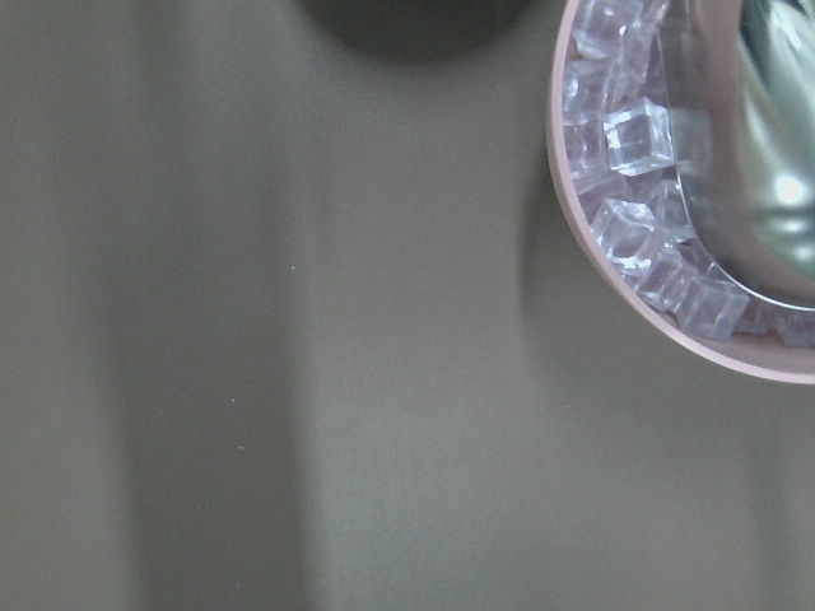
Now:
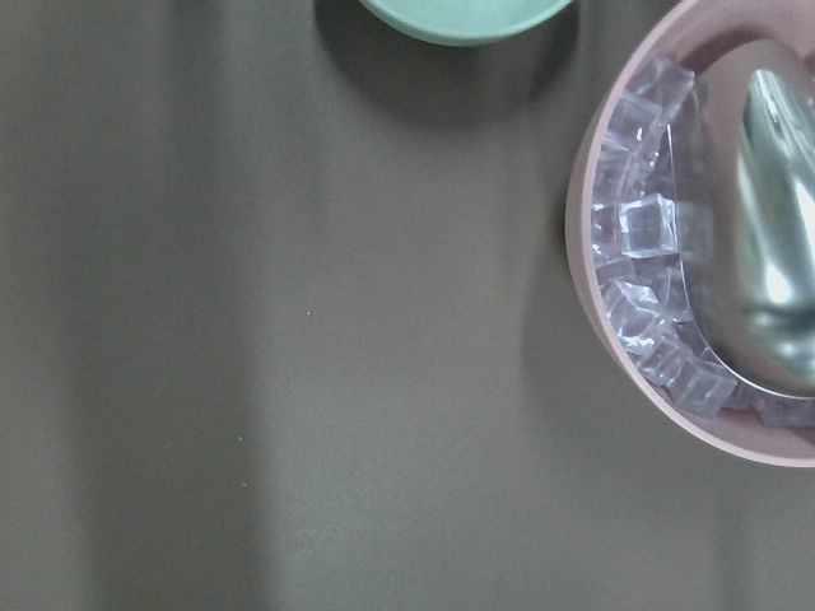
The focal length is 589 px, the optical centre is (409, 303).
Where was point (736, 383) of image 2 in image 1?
[749, 300]
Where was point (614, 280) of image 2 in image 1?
[604, 199]
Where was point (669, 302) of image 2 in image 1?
[666, 217]
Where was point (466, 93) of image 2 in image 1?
[443, 26]
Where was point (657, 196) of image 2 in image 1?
[646, 103]
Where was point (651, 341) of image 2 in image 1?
[649, 262]
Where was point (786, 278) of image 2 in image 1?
[799, 176]
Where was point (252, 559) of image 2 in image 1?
[257, 526]
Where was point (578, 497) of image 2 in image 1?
[595, 447]
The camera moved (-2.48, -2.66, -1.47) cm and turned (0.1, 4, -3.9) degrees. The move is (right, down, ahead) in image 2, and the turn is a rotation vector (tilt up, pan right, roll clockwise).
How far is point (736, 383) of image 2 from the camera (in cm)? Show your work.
Same point in image 1: (749, 300)
Lens distortion: small
With the camera's turn undone = (749, 300) rotated by (-0.1, -4, 3.9) degrees = (696, 322)
Parallax in y = 322 - 383 = -61 px
Pixels from centre = 322 - 303 = 19 px
Depth = (focal length * move down - pixels from centre * move ahead) / parallax = (589 * (-2.66) - 19 * (-1.47)) / (-61) = (-1566.74 - (-27.93)) / (-61) = -1538.81 / (-61) = 25.2 cm
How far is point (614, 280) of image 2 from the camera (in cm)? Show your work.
Same point in image 1: (604, 199)
Lens distortion: small
With the camera's turn undone = (604, 199) rotated by (-0.1, -4, 3.9) degrees = (566, 214)
Parallax in y = 214 - 280 = -66 px
Pixels from centre = 214 - 303 = -89 px
Depth = (focal length * move down - pixels from centre * move ahead) / parallax = (589 * (-2.66) - (-89) * (-1.47)) / (-66) = (-1566.74 - 130.83) / (-66) = -1697.57 / (-66) = 25.7 cm
